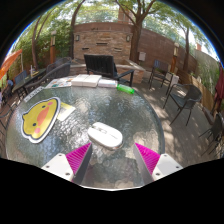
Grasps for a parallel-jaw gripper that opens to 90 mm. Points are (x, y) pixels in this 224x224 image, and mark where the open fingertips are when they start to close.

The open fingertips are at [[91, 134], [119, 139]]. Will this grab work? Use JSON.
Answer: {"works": false, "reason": "too_narrow"}

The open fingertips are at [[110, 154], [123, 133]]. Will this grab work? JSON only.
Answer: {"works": true}

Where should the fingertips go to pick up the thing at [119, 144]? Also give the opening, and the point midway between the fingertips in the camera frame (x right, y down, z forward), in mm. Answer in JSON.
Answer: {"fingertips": [[97, 148], [111, 126]], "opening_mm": 83, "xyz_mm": [-19, 69, 232]}

